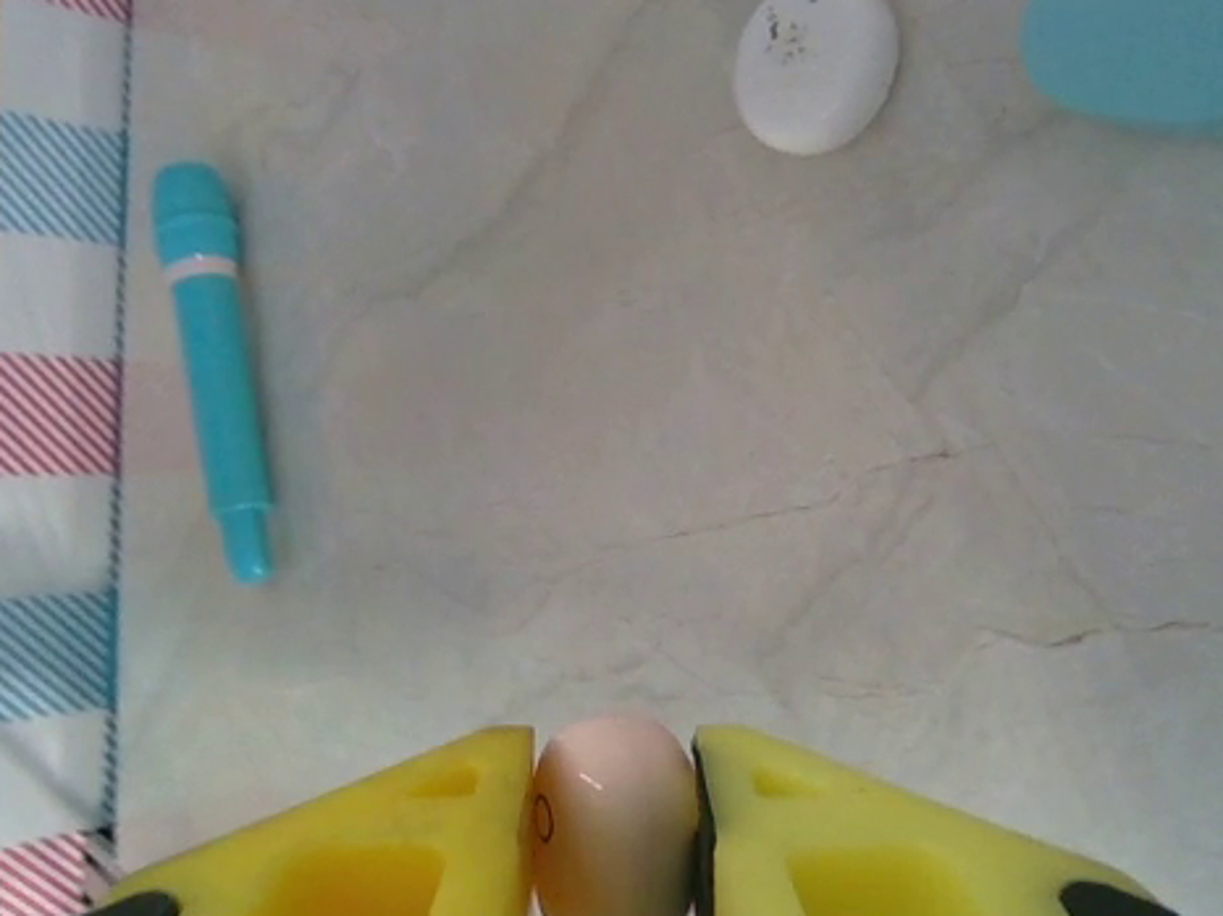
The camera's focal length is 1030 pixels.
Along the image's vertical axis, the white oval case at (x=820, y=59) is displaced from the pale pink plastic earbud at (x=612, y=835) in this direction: up.
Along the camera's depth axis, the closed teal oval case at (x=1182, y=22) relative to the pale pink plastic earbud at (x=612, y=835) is farther.
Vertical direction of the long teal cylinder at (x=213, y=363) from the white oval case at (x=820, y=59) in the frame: down
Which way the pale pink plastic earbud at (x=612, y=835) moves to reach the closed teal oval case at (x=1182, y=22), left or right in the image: right.
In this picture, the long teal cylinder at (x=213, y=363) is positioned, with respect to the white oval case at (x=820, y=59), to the left.
